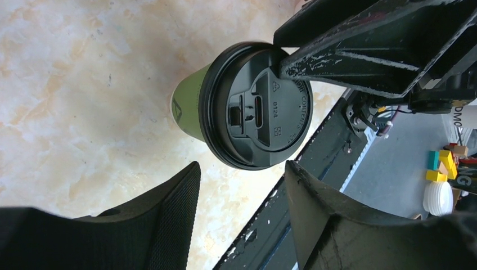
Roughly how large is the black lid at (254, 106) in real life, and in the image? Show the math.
Physical size ≈ 8.4 cm
Endpoints: (245, 169), (265, 43)
Size in the image = sqrt((265 - 245)^2 + (169 - 43)^2) = 128 px
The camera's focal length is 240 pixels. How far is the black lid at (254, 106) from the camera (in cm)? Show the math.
Depth = focal length * physical size / size in the image = 240 * 8.4 / 128 = 15.8 cm
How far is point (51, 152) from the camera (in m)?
0.195
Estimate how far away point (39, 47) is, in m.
0.186
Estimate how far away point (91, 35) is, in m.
0.205
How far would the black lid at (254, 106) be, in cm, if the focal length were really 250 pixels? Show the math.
Depth = focal length * physical size / size in the image = 250 * 8.4 / 128 = 16.4 cm
